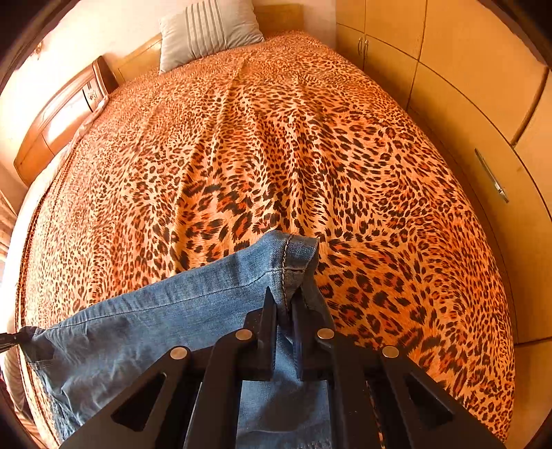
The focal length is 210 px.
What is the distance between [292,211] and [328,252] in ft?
0.191

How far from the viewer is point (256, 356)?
0.220ft

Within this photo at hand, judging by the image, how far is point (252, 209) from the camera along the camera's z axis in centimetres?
23.4

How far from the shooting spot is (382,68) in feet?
1.959

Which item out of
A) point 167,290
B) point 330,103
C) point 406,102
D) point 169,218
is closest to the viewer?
point 167,290

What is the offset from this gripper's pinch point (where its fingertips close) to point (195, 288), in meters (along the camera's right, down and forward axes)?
(-0.065, 0.002, 0.017)

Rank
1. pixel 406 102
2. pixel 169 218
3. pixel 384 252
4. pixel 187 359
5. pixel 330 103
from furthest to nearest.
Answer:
pixel 406 102, pixel 330 103, pixel 169 218, pixel 384 252, pixel 187 359

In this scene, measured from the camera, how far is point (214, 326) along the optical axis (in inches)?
5.65

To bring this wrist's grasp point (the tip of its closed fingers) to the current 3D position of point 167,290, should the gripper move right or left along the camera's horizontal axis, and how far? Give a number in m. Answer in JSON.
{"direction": "left", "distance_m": 0.091}

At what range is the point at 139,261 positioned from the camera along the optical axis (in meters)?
0.225

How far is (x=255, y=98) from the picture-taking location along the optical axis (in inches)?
13.61

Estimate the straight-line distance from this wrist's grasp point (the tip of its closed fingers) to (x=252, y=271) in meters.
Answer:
0.028

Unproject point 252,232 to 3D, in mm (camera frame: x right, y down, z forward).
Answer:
(-30, -5, 220)

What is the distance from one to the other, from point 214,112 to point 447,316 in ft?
1.611

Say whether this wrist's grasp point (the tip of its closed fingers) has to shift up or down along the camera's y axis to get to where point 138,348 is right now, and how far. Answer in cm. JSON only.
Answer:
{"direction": "down", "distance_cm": 7.8}

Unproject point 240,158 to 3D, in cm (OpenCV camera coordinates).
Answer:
(-5.5, -10.9, 27.3)

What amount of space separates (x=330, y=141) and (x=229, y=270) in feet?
0.747

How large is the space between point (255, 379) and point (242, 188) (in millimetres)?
220

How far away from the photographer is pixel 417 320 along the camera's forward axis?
0.536 ft

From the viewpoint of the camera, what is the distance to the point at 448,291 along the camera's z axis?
169 mm

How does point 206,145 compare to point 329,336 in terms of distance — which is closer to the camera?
point 329,336

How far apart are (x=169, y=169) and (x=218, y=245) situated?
172 mm

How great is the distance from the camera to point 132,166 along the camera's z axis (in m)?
0.309

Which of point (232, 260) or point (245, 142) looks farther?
point (245, 142)

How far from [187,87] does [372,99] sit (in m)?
0.499

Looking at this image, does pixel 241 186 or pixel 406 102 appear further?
pixel 406 102

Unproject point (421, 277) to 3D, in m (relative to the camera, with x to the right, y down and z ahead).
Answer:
(0.143, 0.040, 0.181)
